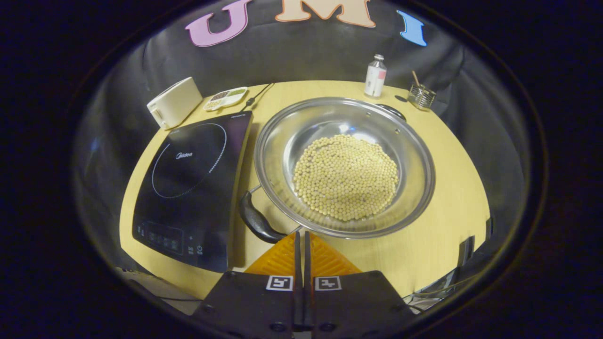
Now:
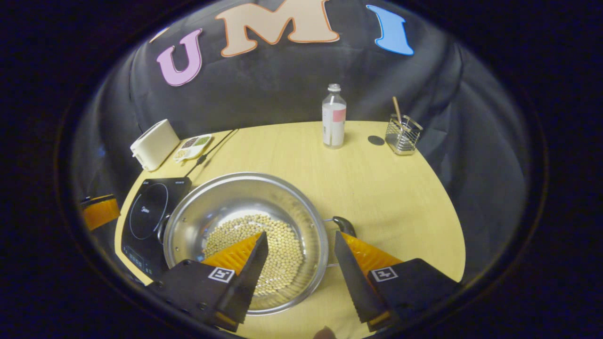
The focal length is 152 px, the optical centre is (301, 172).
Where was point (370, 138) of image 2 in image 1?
[396, 96]
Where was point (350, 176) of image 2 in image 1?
hidden
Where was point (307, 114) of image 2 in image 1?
[341, 76]
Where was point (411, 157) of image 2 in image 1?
[428, 113]
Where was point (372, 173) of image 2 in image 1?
[408, 118]
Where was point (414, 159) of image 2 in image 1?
[431, 115]
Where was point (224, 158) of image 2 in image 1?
[275, 100]
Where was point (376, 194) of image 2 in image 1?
[416, 131]
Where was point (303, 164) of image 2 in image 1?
hidden
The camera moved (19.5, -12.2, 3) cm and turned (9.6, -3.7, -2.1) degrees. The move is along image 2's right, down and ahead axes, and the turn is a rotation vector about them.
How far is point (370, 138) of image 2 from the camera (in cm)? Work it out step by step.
Match in image 1: (396, 96)
Lens distortion: too large to triangulate
Depth by eye: about 44.3 cm
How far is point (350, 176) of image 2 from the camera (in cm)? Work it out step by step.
Match in image 1: hidden, so can't triangulate
Depth by eye: about 33.8 cm
